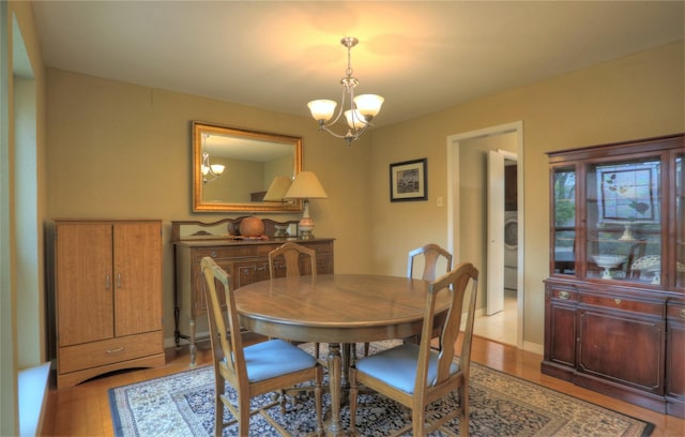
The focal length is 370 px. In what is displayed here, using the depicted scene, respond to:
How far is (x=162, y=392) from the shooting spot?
2.43m

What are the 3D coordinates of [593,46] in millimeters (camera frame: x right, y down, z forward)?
(1705, -1167, 2492)

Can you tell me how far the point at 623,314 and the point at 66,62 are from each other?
13.9 ft

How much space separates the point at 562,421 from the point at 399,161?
9.93 feet

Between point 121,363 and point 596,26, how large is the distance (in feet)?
12.8

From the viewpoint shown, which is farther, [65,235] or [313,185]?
[313,185]

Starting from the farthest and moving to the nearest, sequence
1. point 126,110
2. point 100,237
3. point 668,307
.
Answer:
point 126,110 > point 100,237 > point 668,307

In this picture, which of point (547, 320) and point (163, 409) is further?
point (547, 320)

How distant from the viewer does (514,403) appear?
7.52 ft

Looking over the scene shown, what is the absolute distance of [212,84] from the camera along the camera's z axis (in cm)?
312

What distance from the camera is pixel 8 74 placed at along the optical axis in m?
1.40

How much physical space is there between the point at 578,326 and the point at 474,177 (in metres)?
2.14

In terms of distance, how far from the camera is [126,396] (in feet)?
7.77

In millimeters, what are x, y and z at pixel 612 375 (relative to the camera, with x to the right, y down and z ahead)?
(1761, 1022, 2391)

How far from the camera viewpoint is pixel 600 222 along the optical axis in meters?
2.60

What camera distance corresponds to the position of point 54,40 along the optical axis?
7.74 ft

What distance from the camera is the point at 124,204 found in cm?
309

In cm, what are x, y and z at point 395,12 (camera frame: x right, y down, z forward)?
(30, -115, 205)

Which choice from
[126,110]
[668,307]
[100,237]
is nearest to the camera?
[668,307]

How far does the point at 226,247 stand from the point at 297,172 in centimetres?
131

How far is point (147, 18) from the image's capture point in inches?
83.0

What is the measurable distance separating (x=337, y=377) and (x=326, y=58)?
2098 mm
